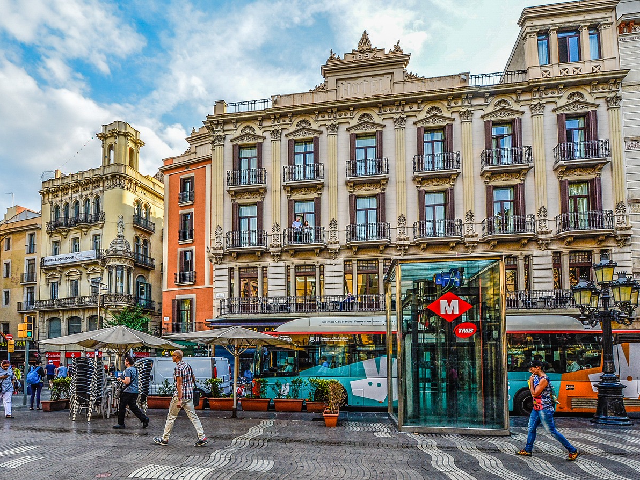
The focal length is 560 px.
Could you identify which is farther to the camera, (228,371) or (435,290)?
(228,371)

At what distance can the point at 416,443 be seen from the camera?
1214 cm

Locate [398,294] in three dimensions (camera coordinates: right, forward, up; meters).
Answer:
(1.95, 13.79, -1.35)

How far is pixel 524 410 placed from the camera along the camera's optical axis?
1844 centimetres

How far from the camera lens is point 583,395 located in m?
18.3

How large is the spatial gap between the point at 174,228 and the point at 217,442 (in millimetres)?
26026

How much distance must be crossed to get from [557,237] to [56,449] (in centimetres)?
2466

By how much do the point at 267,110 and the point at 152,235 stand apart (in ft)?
69.8

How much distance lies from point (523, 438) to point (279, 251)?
19.8m

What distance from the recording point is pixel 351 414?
18335mm

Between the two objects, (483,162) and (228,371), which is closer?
(228,371)

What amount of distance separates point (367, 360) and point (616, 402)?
784 cm

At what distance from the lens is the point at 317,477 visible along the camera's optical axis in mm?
8970

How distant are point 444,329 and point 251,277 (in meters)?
19.3

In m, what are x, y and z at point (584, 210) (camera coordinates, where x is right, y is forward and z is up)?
(13.68, 28.71, 1.54)

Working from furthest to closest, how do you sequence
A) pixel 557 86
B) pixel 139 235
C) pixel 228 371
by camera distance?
pixel 139 235
pixel 557 86
pixel 228 371

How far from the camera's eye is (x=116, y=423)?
1459 centimetres

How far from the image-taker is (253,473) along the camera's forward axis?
9.25 m

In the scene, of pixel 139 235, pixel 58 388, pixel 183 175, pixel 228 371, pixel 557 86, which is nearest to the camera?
pixel 58 388

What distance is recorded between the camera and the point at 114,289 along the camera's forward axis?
143 ft

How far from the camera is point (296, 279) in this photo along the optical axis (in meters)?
31.0

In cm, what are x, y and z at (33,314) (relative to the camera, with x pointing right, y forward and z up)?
(-2478, 4840, -647)

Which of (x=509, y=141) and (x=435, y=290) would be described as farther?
(x=509, y=141)
